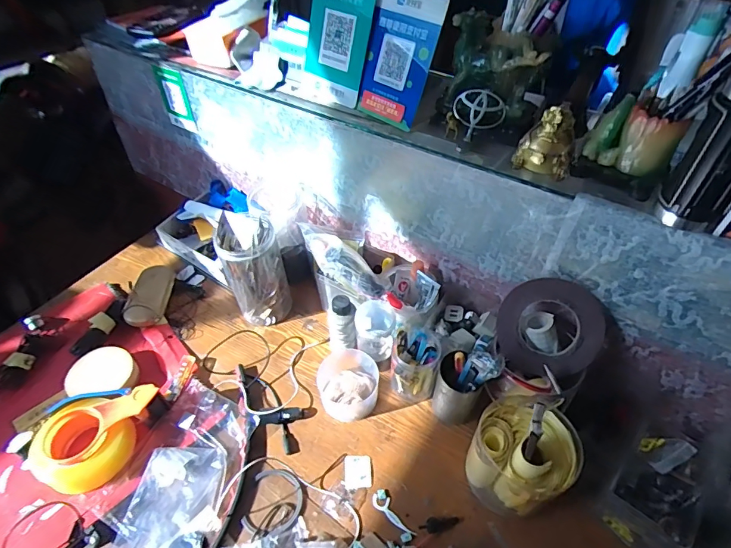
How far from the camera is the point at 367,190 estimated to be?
0.721 metres

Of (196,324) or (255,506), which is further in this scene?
(196,324)

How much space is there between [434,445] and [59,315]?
714mm

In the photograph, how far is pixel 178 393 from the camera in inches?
27.42

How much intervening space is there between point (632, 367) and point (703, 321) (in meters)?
0.147

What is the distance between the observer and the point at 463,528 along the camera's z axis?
0.582m

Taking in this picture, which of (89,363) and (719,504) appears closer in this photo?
(719,504)

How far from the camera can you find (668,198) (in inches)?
18.62

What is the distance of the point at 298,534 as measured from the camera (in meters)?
0.582

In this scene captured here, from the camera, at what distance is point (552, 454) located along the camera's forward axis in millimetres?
549

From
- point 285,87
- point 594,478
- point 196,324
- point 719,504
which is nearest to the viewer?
point 719,504

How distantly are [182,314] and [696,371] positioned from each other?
835 millimetres

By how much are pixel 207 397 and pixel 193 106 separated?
1.810ft

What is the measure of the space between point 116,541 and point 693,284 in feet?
2.544

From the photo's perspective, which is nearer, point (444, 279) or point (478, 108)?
point (478, 108)

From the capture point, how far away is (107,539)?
56.0cm

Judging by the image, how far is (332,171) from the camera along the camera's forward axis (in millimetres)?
743

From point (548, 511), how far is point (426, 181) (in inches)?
19.16

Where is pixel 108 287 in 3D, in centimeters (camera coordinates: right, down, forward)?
(-51.7, 2.8, 87.4)

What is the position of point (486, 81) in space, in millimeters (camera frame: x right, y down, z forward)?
(161, -256, 580)

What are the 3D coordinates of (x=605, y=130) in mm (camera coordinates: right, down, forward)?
(285, -171, 517)

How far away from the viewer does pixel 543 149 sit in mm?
550

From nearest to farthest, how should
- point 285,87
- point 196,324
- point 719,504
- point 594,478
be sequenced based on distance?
point 719,504, point 594,478, point 285,87, point 196,324
